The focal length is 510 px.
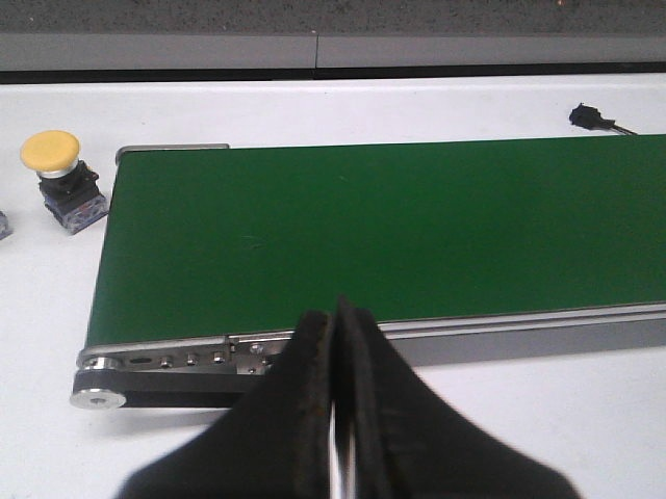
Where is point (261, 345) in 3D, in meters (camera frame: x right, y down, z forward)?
(-0.041, 0.068, 0.291)

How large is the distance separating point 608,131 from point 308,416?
54.2 cm

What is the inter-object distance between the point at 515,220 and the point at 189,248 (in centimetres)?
21.9

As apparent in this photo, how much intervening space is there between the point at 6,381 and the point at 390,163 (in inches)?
11.63

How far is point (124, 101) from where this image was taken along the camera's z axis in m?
0.499

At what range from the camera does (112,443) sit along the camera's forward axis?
12.34 inches

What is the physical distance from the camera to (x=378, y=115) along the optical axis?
20.22 inches

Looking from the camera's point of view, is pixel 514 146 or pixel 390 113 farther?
pixel 390 113

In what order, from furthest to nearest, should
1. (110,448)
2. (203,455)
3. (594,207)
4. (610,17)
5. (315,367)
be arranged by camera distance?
(610,17) > (594,207) > (110,448) > (315,367) > (203,455)

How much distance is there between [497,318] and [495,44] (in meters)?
0.345

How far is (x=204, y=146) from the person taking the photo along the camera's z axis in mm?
375

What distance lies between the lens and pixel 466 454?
0.207 feet

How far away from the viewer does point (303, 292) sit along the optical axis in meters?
0.308

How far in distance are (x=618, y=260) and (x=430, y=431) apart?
0.322 metres

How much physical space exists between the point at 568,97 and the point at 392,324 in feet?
1.262

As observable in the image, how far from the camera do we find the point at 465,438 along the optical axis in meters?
0.067

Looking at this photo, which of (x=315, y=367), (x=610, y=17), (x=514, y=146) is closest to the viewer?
(x=315, y=367)

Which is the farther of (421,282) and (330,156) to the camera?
(330,156)

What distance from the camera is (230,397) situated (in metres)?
0.293

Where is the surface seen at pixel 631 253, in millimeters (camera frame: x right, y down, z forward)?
(198, 18, 343)

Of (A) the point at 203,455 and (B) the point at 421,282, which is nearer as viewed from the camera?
(A) the point at 203,455

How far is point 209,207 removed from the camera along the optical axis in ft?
1.124

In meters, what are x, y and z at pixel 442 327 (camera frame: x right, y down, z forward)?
(0.066, 0.061, 0.308)
